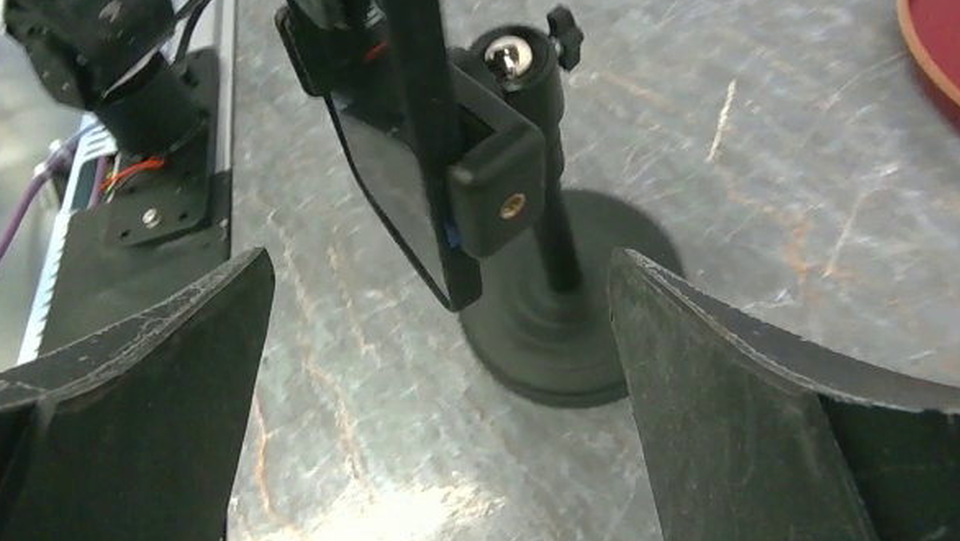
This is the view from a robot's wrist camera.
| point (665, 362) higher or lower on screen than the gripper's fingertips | lower |
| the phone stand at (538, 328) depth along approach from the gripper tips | 6.4 centimeters |
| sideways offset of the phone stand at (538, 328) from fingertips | right by 4.5 centimeters |
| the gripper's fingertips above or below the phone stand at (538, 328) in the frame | above |
